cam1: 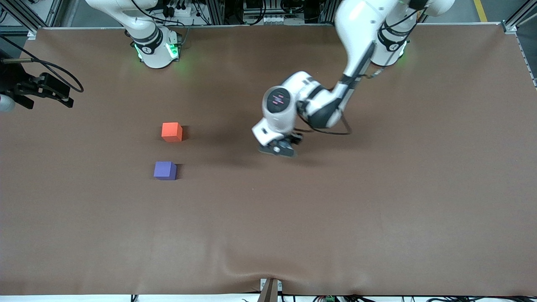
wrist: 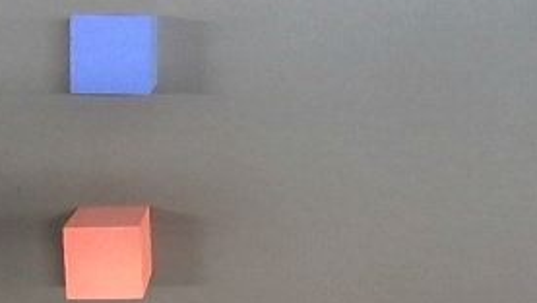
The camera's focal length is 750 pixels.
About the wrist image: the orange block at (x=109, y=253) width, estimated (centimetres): 7.0
